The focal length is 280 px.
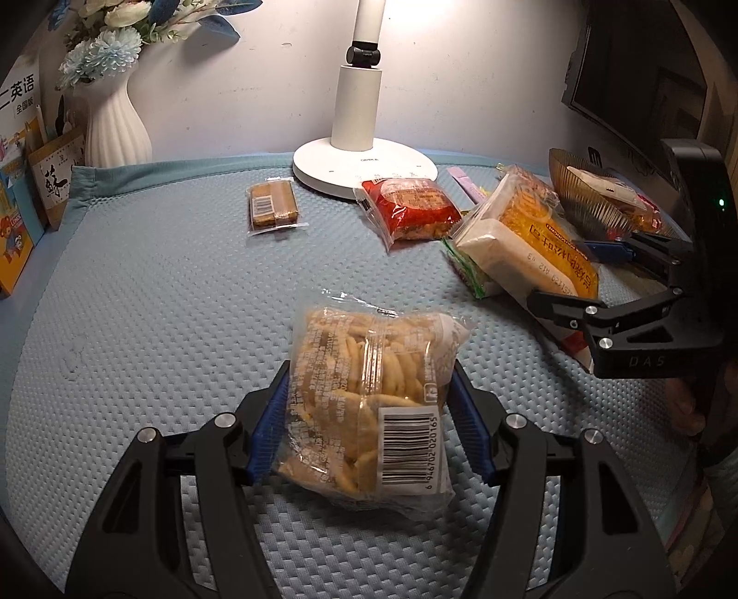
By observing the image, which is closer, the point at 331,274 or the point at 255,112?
the point at 331,274

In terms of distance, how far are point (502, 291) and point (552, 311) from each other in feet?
0.150

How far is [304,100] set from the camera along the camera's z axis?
11.68 inches

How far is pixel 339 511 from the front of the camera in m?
0.091

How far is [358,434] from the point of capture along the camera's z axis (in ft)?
0.260

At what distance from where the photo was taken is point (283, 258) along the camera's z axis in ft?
0.602

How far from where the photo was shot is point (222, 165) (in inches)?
10.24

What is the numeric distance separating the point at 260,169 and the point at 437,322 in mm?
261

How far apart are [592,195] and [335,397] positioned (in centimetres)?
30.0

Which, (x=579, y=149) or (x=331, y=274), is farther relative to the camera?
(x=579, y=149)

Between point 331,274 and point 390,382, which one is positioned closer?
point 390,382

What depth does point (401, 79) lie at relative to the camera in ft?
0.999

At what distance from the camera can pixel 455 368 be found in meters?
0.100

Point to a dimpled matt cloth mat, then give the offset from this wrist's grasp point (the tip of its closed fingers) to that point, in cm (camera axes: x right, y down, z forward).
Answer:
(162,323), offset (-12.2, -1.9, 0.5)

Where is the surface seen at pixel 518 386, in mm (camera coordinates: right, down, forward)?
(84, 51, 138)

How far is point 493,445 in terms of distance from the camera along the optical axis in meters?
0.066

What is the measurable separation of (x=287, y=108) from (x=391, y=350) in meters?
0.348

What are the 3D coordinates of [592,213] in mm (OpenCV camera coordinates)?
(235, -87, 221)

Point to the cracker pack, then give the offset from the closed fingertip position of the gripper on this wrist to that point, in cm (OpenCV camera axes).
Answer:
(369, 406), offset (0.1, -0.1, -4.7)
